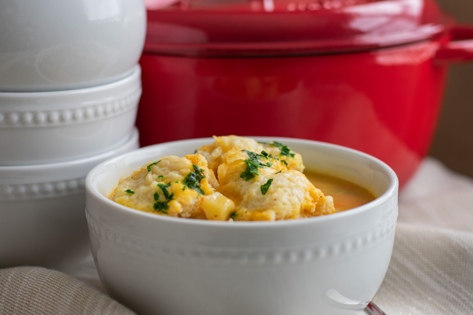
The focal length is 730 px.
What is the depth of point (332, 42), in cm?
41.9
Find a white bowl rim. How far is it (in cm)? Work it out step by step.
Pixel: (251, 223)
Opposite edges: (87, 192), (397, 190)
Size in the image = √((397 - 87)² + (192 - 190)²) = 310 px
Real size ≈ 12.5 cm
Depth = focal length · real size / size in the image = 730 · 12.5 / 310 = 29.4 cm
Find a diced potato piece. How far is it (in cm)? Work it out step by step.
Pixel: (217, 207)
Opposite edges: (202, 201), (231, 211)
Size in the image = √((231 - 202)² + (211 - 201)²) = 31 px
Real size ≈ 1.3 cm
Depth = focal length · real size / size in the image = 730 · 1.3 / 31 = 30.6 cm
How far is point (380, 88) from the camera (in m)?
0.447
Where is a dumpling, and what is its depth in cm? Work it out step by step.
Pixel: (268, 189)
Opposite edges: (218, 171), (334, 211)
Size in the image = √((334 - 218)² + (211 - 171)²) = 123 px
Real size ≈ 5.3 cm
Depth = focal length · real size / size in the image = 730 · 5.3 / 123 = 31.5 cm
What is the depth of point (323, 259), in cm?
29.2
